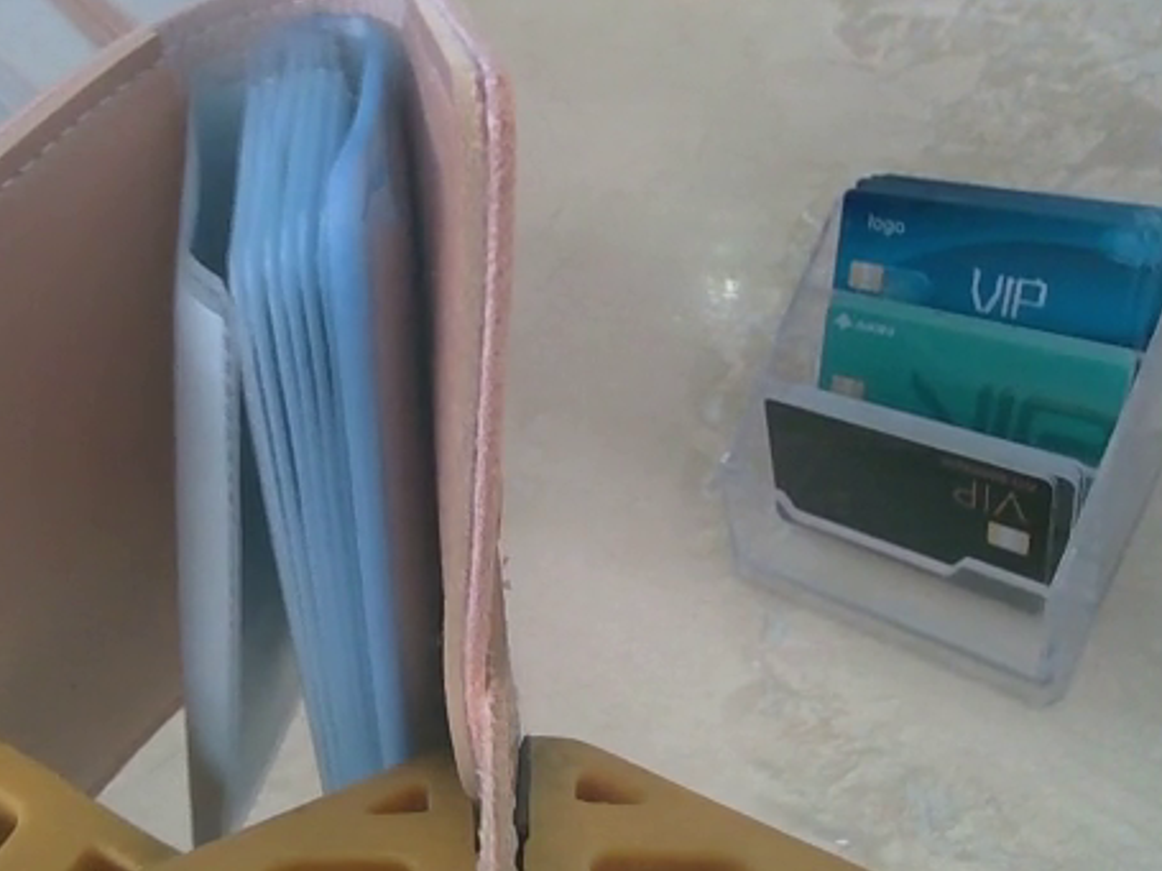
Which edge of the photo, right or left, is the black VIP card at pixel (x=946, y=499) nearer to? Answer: right
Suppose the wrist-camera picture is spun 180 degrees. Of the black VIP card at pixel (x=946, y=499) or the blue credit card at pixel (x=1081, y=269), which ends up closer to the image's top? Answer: the black VIP card
